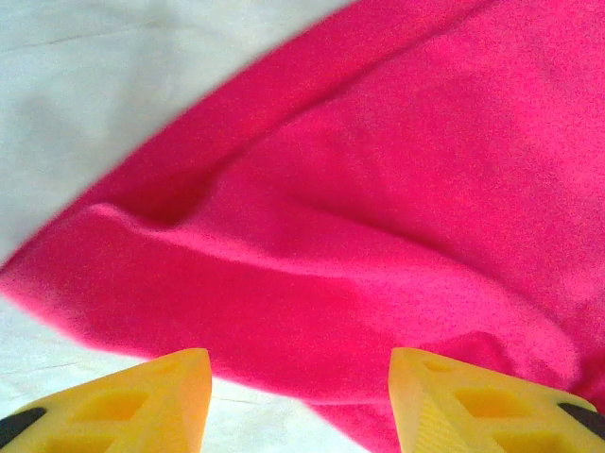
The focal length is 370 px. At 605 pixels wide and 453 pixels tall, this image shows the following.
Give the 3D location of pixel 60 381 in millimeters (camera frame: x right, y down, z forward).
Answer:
(-88, 57, 137)

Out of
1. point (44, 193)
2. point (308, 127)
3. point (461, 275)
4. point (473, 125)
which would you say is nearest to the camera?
point (44, 193)

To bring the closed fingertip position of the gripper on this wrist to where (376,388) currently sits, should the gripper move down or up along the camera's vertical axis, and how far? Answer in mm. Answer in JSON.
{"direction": "down", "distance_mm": 49}

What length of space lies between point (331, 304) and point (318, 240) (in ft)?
0.129

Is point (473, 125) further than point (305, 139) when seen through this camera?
Yes

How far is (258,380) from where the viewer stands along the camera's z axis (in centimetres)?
16.6

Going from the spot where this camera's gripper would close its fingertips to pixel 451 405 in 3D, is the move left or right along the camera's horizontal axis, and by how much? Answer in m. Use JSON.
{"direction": "right", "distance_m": 0.026}

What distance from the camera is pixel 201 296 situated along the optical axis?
0.477 feet

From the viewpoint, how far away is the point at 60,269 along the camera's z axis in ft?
0.390

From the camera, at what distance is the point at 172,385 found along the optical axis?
7.1 centimetres

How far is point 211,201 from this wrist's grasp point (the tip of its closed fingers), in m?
0.064

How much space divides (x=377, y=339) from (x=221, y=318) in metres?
0.086

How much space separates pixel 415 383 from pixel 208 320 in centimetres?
9.6

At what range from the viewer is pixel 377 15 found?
0.409 feet

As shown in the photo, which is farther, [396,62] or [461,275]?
[461,275]

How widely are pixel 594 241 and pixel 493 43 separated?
15.8 cm

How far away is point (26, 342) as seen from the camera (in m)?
0.125

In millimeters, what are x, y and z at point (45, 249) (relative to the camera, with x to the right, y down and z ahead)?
(-79, 7, 115)

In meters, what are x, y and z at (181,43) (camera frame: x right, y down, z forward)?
(-0.034, -0.054, 0.107)

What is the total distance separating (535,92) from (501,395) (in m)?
0.154

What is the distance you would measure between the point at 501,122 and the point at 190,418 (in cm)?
17.0

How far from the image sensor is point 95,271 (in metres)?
0.124

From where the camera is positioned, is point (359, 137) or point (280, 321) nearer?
point (359, 137)

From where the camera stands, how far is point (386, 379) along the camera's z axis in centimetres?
19.5

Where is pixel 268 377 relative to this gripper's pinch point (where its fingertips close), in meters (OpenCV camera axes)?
(-0.014, 0.033, 0.075)

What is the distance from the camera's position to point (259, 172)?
13.2 cm

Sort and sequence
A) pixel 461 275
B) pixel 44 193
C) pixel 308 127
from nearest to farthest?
pixel 44 193 → pixel 308 127 → pixel 461 275
